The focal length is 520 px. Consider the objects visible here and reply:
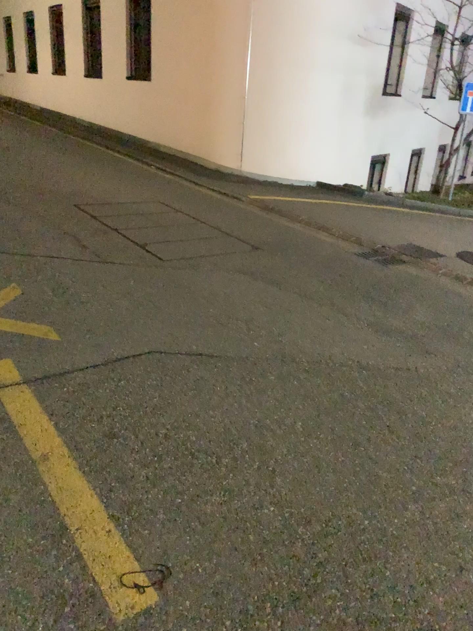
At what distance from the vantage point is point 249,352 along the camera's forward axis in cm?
333

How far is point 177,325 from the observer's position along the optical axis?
359 cm

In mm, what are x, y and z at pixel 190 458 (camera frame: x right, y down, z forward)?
(-206, 673, 2346)

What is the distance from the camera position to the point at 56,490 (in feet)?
6.83

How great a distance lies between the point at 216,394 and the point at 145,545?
41.6 inches

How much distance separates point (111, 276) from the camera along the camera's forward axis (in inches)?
169

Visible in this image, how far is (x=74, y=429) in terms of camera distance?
2443 millimetres

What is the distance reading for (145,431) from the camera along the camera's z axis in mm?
2492

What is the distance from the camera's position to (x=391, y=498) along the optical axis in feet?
7.32

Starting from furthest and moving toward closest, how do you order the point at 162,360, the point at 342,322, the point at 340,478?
the point at 342,322
the point at 162,360
the point at 340,478

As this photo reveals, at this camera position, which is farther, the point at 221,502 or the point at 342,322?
the point at 342,322

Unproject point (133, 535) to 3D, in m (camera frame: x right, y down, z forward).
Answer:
(-0.38, 0.84, 1.93)

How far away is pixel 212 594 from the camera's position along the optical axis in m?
1.74

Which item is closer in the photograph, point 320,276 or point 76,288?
point 76,288

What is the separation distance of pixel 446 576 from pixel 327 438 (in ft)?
2.70

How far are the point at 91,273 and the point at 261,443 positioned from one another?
2.42m

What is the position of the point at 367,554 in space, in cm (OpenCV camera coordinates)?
(49, 92, 194)

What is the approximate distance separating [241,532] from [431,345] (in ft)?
7.49

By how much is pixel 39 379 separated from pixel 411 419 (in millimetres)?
2022

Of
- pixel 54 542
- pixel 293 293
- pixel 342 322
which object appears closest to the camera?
pixel 54 542

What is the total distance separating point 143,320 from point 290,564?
2100mm

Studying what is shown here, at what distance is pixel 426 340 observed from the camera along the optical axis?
12.4 ft

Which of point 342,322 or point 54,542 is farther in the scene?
point 342,322
